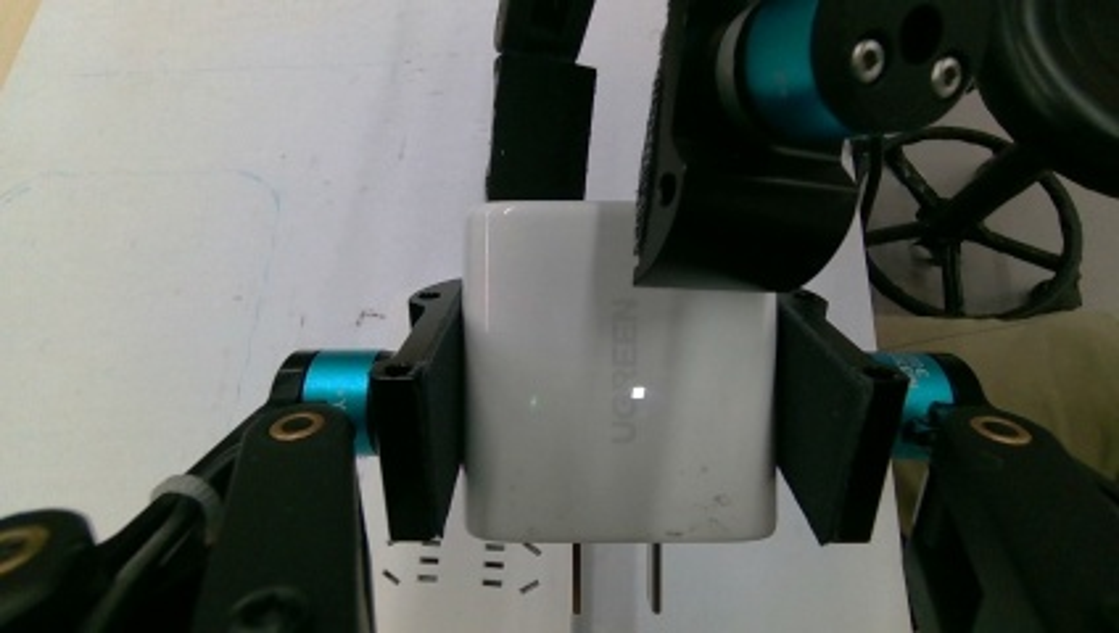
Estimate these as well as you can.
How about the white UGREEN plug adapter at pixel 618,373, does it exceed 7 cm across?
no
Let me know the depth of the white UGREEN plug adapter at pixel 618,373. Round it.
Its depth is about 3 in.
